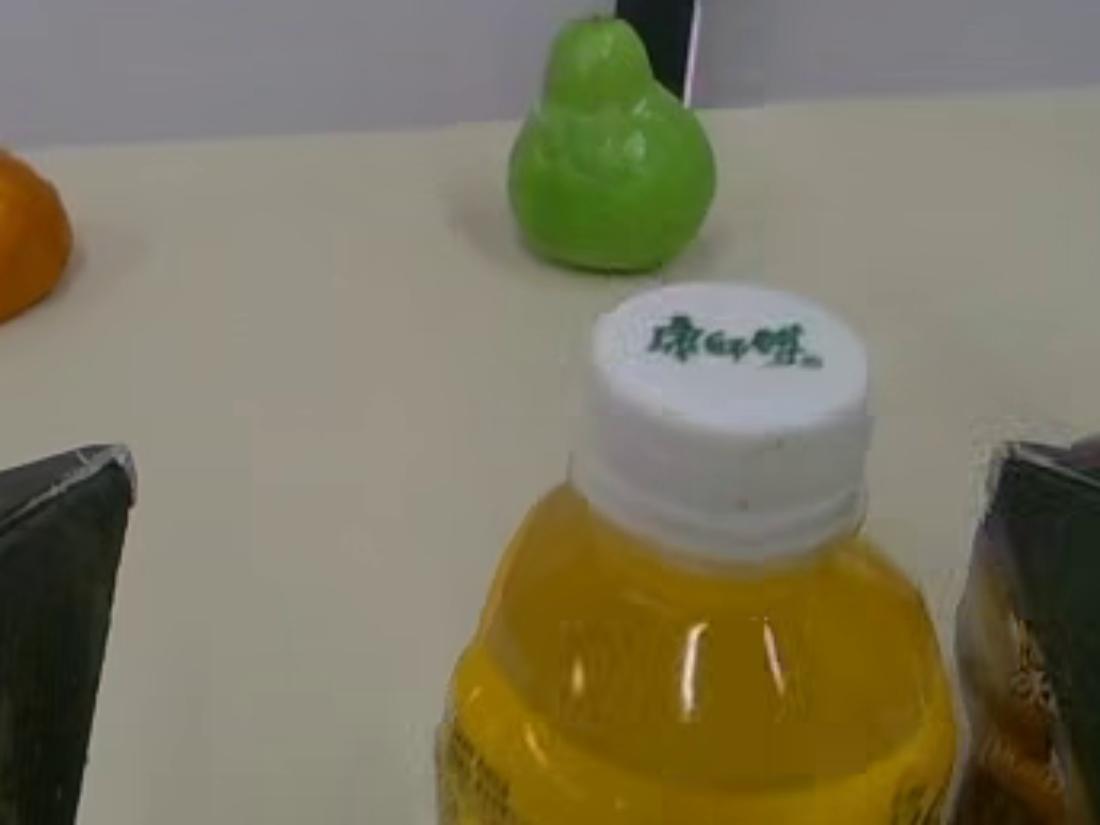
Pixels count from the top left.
**Question:** How wide does the green pear measure (cm)? Just the number.
**Answer:** 7.0

**Question:** The green pear from the yellow bottle, distance (cm)? Just the number.
**Answer:** 33.1

**Question:** Which one's further back, the yellow bottle or the green pear?
**Answer:** green pear

